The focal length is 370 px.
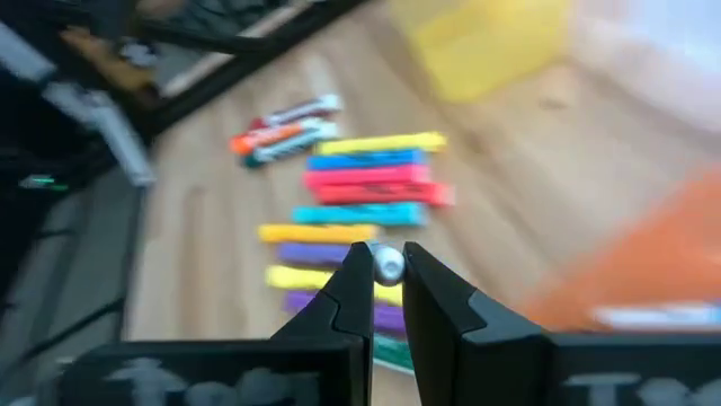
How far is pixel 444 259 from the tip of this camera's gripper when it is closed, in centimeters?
16.5

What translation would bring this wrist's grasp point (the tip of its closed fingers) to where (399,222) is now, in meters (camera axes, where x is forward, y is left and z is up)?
(0.178, -0.021, 0.002)

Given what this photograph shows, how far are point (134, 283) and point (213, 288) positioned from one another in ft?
0.421

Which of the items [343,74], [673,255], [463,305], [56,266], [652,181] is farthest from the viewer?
[56,266]

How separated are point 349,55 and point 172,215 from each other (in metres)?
0.308

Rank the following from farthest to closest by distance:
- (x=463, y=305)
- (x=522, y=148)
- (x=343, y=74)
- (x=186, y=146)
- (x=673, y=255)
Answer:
1. (x=186, y=146)
2. (x=343, y=74)
3. (x=522, y=148)
4. (x=673, y=255)
5. (x=463, y=305)

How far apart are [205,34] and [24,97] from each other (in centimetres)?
320.2

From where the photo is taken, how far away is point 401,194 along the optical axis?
0.297 metres

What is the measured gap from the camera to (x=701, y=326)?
175mm

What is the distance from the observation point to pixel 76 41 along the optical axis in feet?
1.674

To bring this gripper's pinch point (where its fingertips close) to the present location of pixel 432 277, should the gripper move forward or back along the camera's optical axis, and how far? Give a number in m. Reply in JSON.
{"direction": "back", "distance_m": 0.028}

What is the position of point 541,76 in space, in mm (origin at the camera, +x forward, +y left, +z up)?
(323, -162, 111)

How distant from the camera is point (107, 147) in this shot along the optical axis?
0.629m

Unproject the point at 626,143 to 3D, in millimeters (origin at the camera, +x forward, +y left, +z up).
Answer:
(253, -187, 40)

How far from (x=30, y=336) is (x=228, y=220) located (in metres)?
2.525

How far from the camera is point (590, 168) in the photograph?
25.5 centimetres

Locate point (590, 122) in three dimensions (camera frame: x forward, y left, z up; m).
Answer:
(0.276, -0.175, 0.060)

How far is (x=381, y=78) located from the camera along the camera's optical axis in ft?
1.409

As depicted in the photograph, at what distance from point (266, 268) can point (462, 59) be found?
251 mm

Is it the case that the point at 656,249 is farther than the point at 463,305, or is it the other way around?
the point at 656,249

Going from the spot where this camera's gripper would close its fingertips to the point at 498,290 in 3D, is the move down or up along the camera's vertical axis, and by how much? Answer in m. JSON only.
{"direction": "down", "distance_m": 0.038}

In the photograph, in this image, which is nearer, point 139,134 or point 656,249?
point 656,249

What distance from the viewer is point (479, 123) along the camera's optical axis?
32.4cm

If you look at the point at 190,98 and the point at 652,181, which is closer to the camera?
the point at 652,181

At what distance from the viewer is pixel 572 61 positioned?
0.317 meters

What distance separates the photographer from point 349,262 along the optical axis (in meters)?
0.090

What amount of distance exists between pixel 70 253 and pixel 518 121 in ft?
9.915
